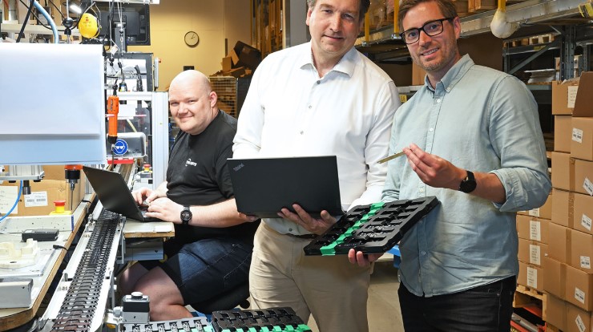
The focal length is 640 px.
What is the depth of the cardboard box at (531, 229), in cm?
366.0
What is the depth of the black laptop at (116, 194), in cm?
299.4
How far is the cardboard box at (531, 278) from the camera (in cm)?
376.0
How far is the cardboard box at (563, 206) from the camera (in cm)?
334.8
